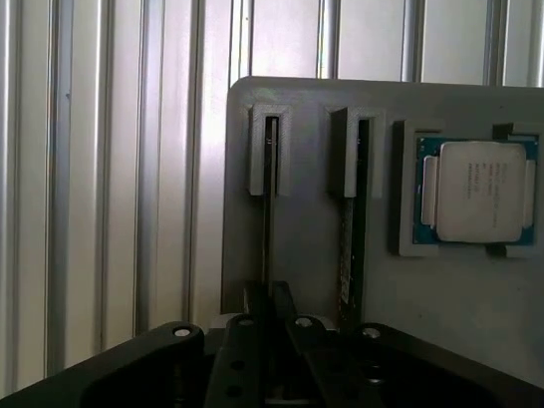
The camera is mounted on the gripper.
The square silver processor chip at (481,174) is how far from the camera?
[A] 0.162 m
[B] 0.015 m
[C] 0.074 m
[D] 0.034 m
A
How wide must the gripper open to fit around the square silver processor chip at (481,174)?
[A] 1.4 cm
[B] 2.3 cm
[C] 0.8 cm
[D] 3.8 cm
D
